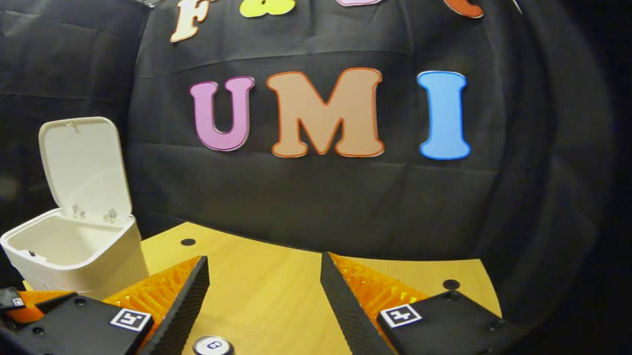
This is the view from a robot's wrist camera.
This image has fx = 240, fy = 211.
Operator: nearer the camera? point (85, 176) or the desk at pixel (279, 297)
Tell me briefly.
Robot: I'd say point (85, 176).
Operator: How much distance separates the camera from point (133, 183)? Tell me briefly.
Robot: About 0.95 m from the camera.
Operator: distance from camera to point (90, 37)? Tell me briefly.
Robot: That's 0.56 m.
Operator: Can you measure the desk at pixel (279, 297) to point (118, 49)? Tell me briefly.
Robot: roughly 1.48 m
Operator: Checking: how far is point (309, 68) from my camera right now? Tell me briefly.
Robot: About 0.70 m.
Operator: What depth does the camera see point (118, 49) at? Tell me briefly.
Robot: Roughly 0.79 m.
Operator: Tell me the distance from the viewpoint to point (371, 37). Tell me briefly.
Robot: It's about 0.64 m away.
